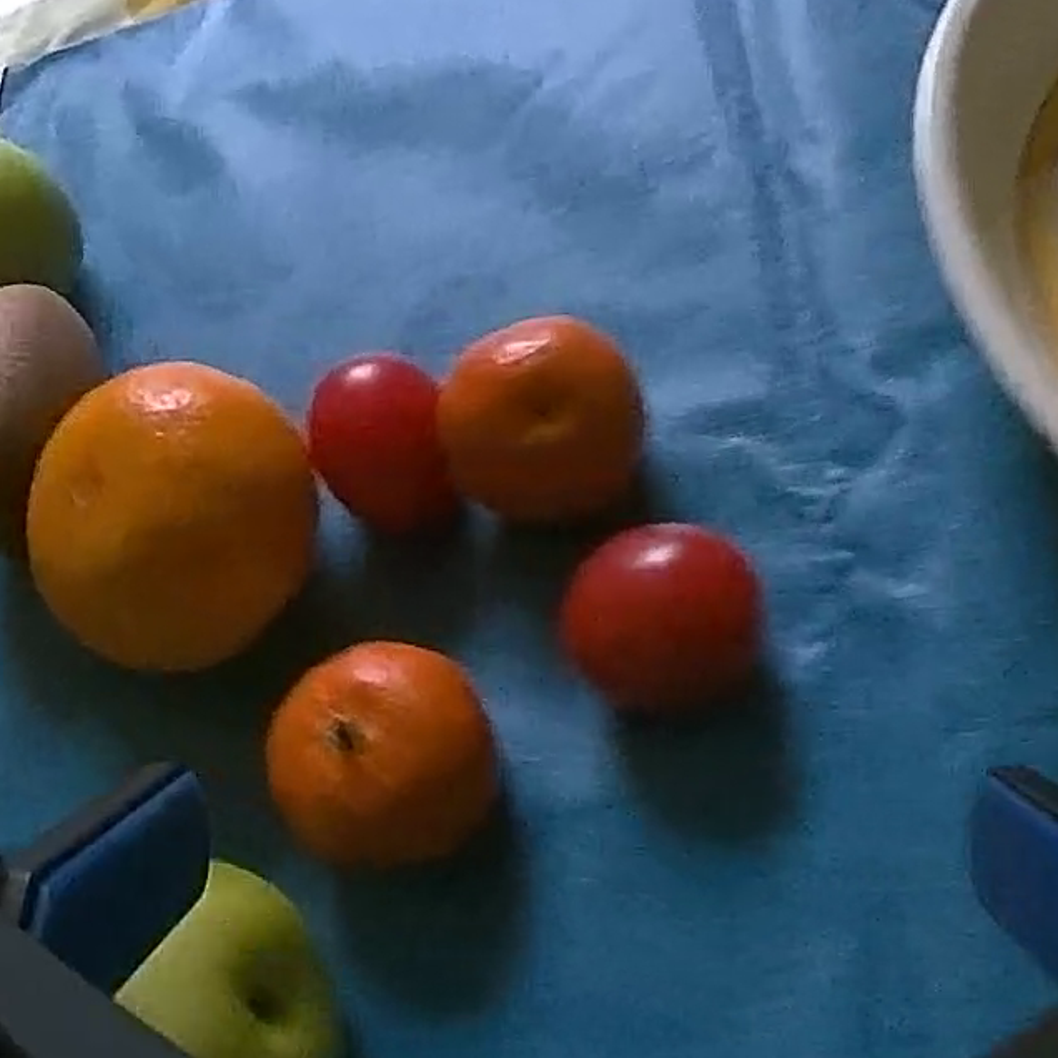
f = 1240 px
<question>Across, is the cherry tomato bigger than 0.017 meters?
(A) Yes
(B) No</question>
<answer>(A)</answer>
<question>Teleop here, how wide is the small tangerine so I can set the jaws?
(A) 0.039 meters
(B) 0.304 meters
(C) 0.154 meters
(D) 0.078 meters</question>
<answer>(A)</answer>
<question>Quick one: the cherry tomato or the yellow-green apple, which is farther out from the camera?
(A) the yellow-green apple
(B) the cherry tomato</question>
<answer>(B)</answer>
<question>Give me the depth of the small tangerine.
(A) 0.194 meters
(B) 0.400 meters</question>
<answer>(A)</answer>
